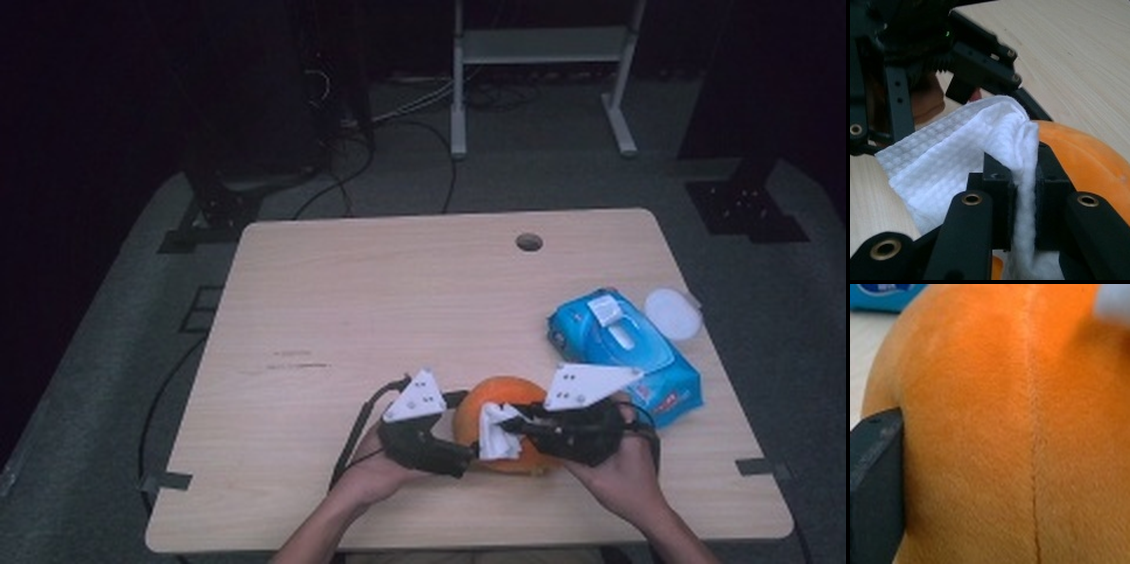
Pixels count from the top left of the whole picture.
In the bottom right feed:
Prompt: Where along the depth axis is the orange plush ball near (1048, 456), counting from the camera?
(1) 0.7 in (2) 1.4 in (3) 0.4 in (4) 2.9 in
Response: (4) 2.9 in

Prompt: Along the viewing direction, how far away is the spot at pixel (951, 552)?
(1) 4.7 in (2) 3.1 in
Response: (2) 3.1 in

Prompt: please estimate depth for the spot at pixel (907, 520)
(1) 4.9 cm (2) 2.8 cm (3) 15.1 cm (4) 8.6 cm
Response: (4) 8.6 cm

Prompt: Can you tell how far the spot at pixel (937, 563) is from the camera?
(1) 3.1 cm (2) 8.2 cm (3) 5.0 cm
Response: (2) 8.2 cm

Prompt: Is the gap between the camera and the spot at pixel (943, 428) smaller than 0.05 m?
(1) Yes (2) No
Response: (2) No

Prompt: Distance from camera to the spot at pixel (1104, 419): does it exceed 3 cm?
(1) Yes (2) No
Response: (1) Yes

